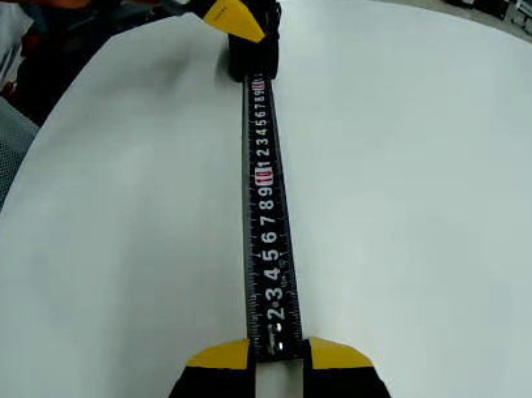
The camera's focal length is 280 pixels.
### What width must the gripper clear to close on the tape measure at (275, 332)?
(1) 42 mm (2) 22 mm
2

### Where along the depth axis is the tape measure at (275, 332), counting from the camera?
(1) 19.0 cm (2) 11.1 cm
2

